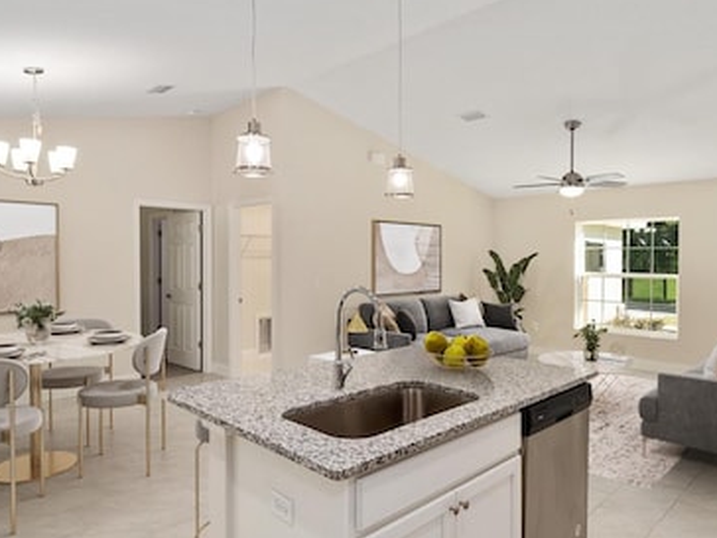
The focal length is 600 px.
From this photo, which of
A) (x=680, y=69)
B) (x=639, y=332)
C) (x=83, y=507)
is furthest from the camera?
(x=639, y=332)

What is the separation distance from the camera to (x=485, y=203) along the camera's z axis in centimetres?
831

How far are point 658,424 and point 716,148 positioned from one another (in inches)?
120

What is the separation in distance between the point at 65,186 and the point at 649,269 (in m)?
6.41

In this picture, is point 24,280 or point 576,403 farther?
point 24,280

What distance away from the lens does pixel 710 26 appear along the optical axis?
3.81m

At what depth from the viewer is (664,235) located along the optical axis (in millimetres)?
6922

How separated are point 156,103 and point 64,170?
1278 millimetres

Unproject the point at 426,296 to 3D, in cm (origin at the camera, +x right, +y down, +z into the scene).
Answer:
(84, 34, 735)

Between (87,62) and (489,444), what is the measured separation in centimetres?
326

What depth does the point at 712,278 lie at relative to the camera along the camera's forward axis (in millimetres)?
6432

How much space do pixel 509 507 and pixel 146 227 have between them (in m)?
6.57

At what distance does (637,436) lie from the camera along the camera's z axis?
14.6 ft

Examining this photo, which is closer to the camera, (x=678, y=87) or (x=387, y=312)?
(x=678, y=87)

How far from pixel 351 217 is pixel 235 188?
4.20 feet

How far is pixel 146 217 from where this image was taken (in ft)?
25.2

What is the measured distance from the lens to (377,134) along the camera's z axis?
6704 millimetres

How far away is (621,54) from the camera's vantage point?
429 centimetres

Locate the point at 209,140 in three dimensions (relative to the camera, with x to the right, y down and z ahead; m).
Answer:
(-1.66, -1.43, 6.66)

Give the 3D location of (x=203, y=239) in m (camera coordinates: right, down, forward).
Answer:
(-1.73, -0.33, 6.68)

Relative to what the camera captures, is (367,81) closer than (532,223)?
Yes

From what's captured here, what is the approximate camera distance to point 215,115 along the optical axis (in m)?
6.52

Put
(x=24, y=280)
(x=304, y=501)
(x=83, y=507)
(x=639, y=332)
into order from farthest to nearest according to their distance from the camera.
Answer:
(x=639, y=332) → (x=24, y=280) → (x=83, y=507) → (x=304, y=501)
